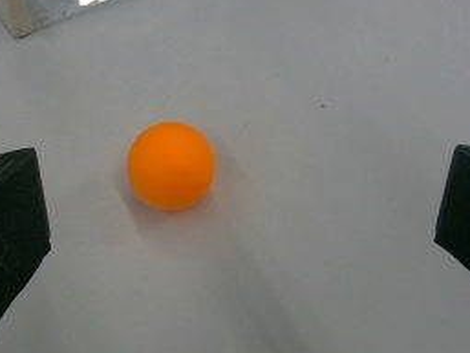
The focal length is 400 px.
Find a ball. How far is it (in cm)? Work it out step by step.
Pixel: (170, 165)
Edge pixels: (170, 121), (170, 211)
Apparent size = 211 - 121 = 90 px
Physical size: about 4.0 cm
Distance from the camera = focal length * physical size / apparent size = 400 * 4.0 / 90 = 17.8 cm
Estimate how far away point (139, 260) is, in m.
0.181
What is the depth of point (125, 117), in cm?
22.2
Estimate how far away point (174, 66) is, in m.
0.244
